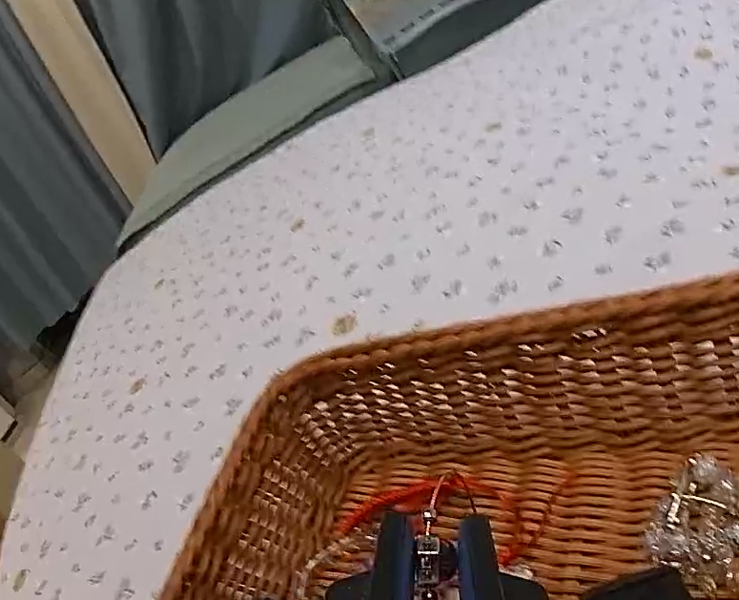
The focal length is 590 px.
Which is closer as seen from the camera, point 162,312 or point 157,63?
point 162,312

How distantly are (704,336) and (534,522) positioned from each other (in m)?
0.10

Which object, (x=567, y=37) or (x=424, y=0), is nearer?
(x=567, y=37)

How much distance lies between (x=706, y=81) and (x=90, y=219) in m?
2.12

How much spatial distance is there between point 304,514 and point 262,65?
2087mm

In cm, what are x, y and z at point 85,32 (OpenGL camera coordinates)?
(-100.7, 96.0, -173.9)

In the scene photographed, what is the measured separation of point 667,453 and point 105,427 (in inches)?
18.00

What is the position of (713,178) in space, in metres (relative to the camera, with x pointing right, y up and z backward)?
(0.224, 0.088, -0.336)

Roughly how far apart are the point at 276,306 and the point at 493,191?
20.0 cm

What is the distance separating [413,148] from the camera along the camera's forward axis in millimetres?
620

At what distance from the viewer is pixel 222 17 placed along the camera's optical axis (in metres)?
1.95

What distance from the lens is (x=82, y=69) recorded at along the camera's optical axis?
179.2cm

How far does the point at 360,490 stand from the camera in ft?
0.90

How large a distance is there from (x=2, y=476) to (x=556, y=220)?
3.377 feet

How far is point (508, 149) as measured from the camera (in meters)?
0.50

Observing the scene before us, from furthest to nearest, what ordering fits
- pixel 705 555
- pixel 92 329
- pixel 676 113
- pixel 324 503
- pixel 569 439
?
pixel 92 329 > pixel 676 113 > pixel 324 503 > pixel 569 439 > pixel 705 555

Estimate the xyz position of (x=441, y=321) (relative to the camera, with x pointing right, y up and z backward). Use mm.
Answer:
(43, -13, -354)

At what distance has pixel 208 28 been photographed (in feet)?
6.37

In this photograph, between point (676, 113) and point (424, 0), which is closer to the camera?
point (676, 113)

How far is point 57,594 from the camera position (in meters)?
0.33

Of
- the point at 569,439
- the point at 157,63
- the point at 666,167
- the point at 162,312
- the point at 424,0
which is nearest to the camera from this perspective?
the point at 569,439

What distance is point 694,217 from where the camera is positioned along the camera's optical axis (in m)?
0.31

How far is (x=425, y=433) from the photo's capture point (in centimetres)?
26.5
